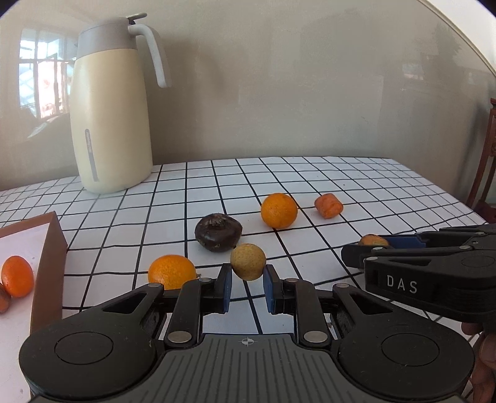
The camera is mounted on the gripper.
How broad is the small tan fruit near <248, 259>? -> 0.9 inches.
How far is the small orange near <279, 209> from the small tan fruit near <248, 259>? -> 4.0 inches.
Is it the small orange near <279, 209> or the dark brown fruit near <217, 232> that's closer to the camera? -> The dark brown fruit.
I'm curious how wide the small orange near <279, 209> is. -> 1.5 inches.
